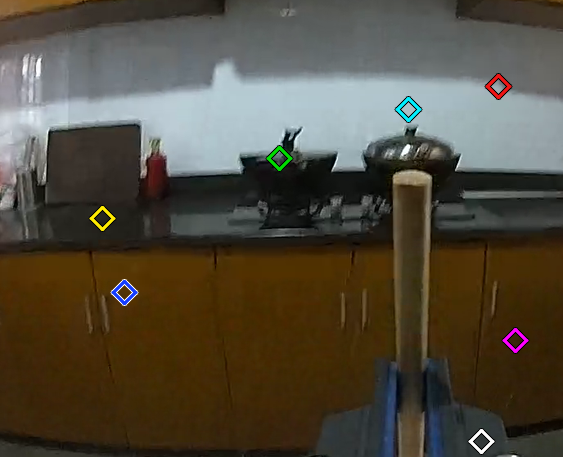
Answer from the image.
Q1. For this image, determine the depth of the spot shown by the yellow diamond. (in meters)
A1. 1.6

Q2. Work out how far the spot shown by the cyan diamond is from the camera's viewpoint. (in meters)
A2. 1.8

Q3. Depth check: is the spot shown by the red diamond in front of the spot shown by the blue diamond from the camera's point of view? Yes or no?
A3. No.

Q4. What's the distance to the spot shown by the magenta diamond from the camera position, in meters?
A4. 1.4

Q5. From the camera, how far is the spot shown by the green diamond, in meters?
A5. 1.5

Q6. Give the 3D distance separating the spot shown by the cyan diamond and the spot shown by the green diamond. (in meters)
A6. 0.6

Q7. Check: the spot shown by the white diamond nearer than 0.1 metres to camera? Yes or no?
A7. Yes.

